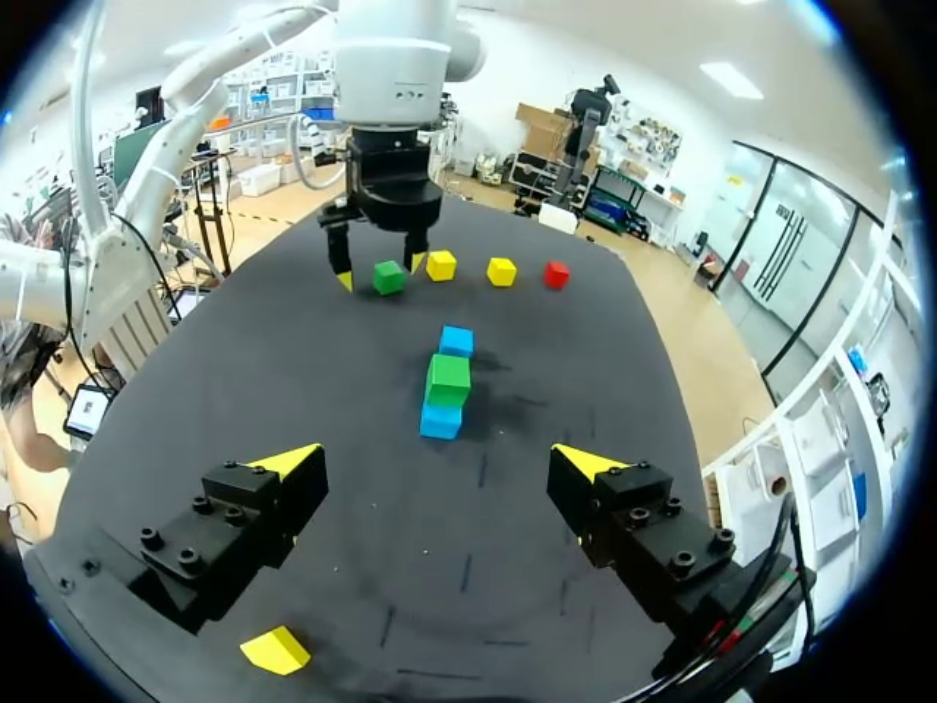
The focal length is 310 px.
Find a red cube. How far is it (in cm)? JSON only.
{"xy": [554, 274], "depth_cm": 46.9}
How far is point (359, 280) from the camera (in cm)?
39.4
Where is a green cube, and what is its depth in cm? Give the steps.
Position in the image: (447, 377)
Edge pixels: (446, 406), (451, 356)
Apparent size = sqrt((451 - 446)**2 + (406 - 356)**2) = 50 px
Physical size ~ 4.1 cm
Distance = focal length * physical size / apparent size = 310 * 4.1 / 50 = 25.4 cm
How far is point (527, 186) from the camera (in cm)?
314.5
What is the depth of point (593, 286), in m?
0.517
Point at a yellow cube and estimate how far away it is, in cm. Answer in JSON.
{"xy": [502, 271], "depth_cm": 43.3}
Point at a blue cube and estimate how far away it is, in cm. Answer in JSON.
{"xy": [457, 343], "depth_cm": 30.5}
